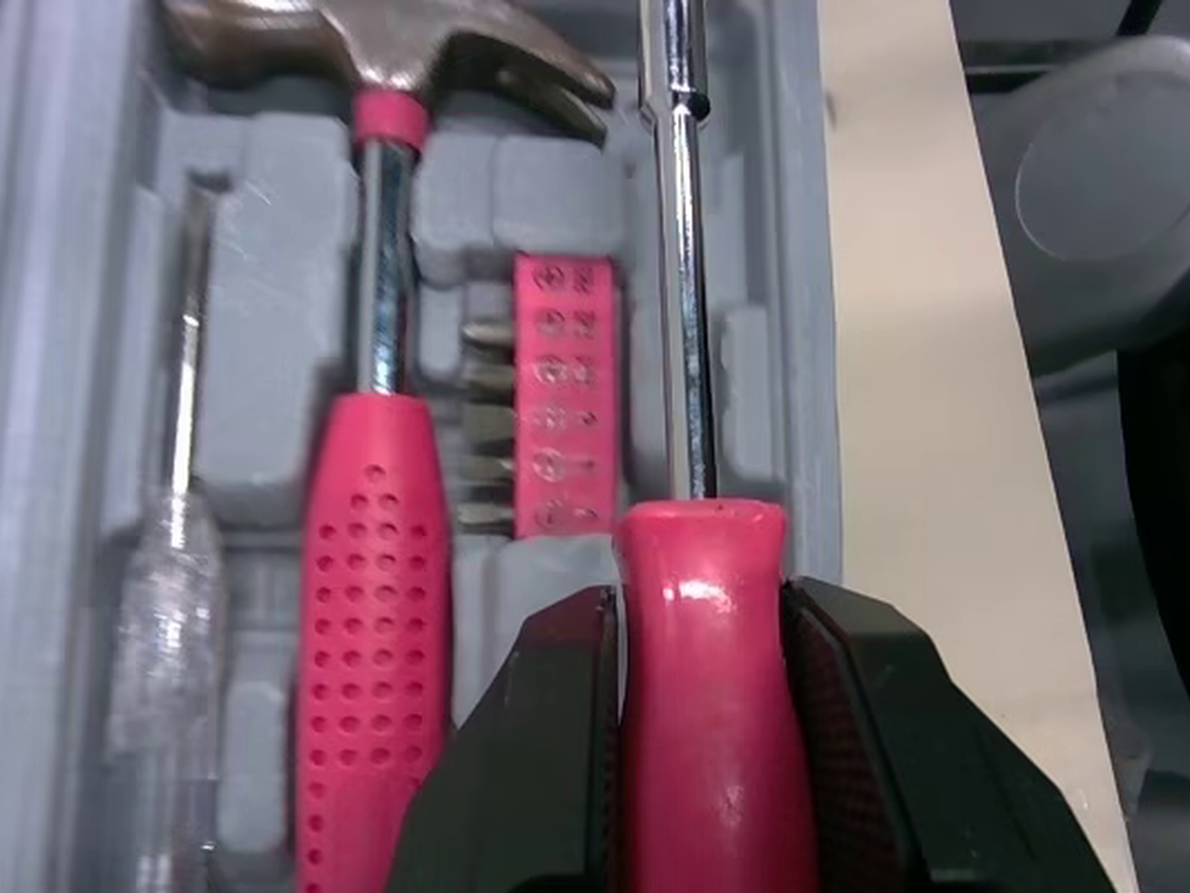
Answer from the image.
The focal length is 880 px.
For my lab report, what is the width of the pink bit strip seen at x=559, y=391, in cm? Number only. 1.7
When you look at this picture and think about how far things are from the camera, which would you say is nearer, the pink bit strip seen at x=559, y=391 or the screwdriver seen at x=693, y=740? screwdriver
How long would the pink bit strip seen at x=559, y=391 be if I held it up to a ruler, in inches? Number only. 1.8
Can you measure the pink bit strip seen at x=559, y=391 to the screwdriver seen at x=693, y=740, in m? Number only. 0.070
